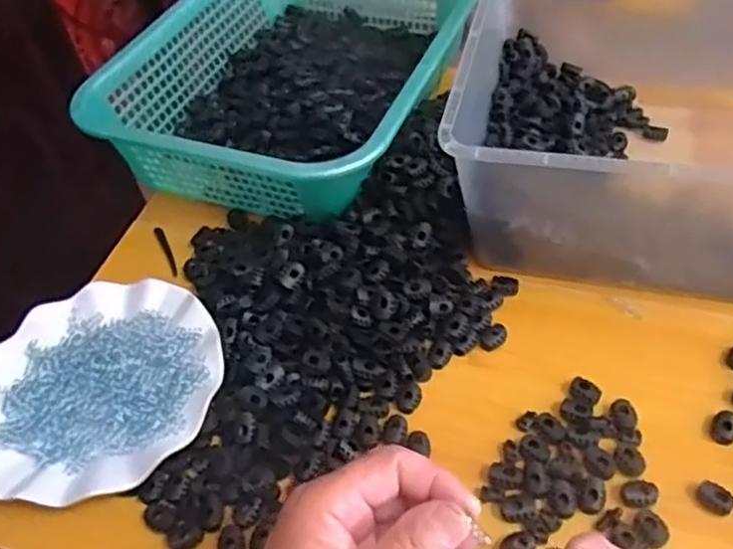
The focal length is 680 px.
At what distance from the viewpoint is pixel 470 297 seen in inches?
21.03

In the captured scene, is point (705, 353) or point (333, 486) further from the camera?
point (705, 353)

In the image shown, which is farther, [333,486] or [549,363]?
[549,363]

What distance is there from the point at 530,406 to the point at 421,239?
15.3cm

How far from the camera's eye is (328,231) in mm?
546

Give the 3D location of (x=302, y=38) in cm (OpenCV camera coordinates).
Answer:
(-7.4, -27.3, 78.3)

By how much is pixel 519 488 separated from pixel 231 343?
235 mm

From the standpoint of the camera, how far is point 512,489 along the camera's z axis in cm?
43.5

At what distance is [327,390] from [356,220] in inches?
5.68

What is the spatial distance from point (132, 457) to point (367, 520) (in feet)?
0.765

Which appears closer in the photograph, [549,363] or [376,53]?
[549,363]

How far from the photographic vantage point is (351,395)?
1.604 feet

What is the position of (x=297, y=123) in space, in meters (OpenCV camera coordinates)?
(-0.067, -0.147, 0.664)

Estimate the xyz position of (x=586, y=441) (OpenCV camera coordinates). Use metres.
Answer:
(0.146, 0.111, 0.450)

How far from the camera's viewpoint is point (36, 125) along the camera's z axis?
87.0 centimetres

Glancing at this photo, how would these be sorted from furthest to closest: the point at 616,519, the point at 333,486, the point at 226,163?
1. the point at 226,163
2. the point at 616,519
3. the point at 333,486

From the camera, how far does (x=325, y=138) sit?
64.5 centimetres

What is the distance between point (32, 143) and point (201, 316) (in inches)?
19.54

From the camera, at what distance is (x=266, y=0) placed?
0.815 meters

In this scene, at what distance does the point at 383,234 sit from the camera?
1.755 feet

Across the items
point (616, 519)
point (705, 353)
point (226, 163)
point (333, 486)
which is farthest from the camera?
point (226, 163)

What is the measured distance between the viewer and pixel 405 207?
1.779 ft

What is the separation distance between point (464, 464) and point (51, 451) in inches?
11.30
